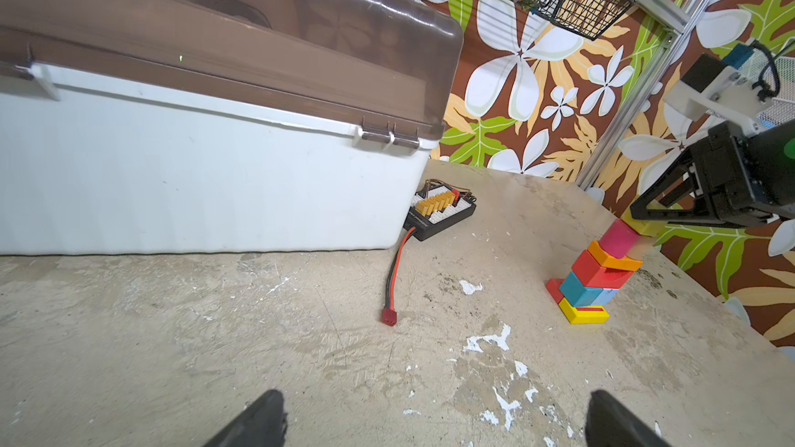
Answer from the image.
How far forward must the end effector still travel before its fingertips draw even with the tower near (594,275)? I need it in cm. Reply in plain English.

To be level with the tower near (594,275), the gripper must still advance 22.8 centimetres.

What side-to-side motion aligns the claw with the tower near (594,275)? I need it in cm. Reply in plain English.

Measured sideways from the fingers, the position of the tower near (594,275) is 18.4 centimetres to the right.

